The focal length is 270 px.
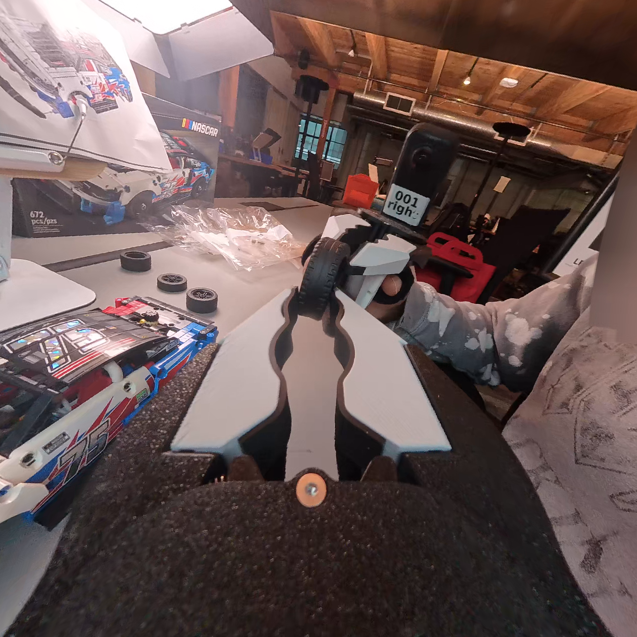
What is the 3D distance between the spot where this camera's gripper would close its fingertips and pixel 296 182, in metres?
4.717

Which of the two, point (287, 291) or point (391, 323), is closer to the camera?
point (287, 291)

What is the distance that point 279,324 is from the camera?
10.5cm

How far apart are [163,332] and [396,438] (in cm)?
25.1

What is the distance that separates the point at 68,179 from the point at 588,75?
4.957m

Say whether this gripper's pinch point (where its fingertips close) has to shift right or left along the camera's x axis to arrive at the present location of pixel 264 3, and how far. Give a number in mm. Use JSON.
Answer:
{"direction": "left", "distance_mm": 87}

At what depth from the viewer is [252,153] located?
10.730 ft

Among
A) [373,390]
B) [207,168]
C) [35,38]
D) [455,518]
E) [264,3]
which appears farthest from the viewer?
[207,168]

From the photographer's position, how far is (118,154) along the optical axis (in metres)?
0.356

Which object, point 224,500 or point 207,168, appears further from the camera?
point 207,168

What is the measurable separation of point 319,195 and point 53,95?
10.379ft

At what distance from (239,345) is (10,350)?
197 mm

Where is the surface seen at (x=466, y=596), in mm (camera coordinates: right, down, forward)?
(22, 41, 40)

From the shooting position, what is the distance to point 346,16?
3224 mm

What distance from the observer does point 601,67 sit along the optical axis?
289.2 centimetres

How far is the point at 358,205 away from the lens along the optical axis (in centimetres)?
273.7

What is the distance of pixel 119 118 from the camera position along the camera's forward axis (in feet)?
1.218

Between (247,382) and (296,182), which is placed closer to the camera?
(247,382)

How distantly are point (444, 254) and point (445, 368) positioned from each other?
864mm

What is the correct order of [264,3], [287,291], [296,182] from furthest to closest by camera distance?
[296,182], [264,3], [287,291]

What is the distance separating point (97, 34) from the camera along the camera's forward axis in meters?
0.352

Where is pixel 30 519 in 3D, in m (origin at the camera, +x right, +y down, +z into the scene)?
(-0.170, 0.118, 0.158)

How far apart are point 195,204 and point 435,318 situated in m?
0.624

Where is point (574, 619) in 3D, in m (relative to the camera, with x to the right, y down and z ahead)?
(0.038, 0.045, 0.040)

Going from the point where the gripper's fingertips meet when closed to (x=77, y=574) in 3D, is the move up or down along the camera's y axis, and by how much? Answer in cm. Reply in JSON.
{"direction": "down", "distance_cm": 5.7}

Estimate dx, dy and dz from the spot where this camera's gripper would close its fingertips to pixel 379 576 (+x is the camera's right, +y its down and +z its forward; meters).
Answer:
(0.009, 0.054, -0.111)

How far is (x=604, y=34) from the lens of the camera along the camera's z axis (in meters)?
2.698
